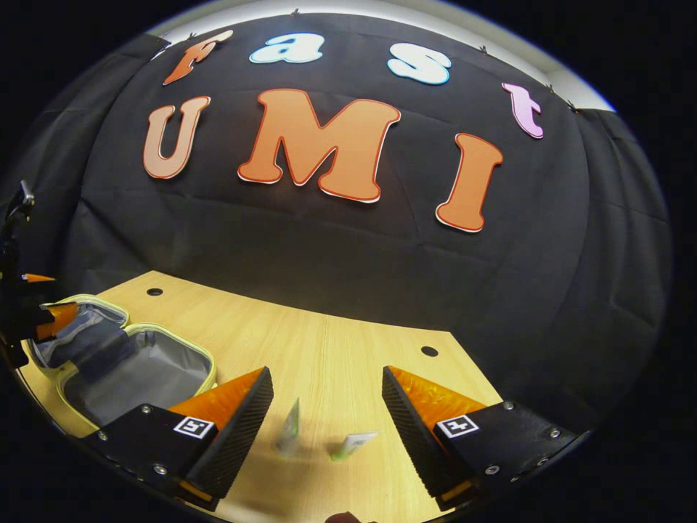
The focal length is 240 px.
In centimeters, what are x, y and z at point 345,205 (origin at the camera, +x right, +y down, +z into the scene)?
(-0.4, -15.1, 53.9)

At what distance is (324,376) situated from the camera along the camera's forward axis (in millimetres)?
413

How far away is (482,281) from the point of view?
2.029 feet

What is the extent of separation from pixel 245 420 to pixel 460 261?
2.088 ft

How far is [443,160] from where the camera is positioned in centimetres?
49.3

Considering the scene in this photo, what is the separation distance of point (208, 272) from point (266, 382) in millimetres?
614

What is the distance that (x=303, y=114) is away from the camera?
44.6 centimetres

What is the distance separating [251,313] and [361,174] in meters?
0.489

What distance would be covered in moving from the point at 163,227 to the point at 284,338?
0.535 m

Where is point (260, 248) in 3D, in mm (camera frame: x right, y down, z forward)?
(-231, -39, 582)

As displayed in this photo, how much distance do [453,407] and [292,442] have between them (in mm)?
302

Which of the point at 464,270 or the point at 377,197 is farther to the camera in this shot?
the point at 464,270

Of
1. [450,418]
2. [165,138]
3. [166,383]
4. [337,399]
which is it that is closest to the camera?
[450,418]

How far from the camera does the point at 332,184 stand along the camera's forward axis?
51.7 centimetres

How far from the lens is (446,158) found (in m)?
0.491

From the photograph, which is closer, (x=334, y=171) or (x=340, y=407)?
(x=340, y=407)

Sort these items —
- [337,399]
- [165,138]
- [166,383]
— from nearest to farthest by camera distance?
1. [166,383]
2. [337,399]
3. [165,138]

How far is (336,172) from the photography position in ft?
1.659

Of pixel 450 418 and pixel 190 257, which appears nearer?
pixel 450 418

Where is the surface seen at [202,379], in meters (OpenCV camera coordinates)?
(-0.245, 0.230, 0.292)

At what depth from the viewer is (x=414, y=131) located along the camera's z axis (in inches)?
18.40

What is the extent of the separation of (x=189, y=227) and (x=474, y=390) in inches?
35.56

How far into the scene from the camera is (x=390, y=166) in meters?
0.502
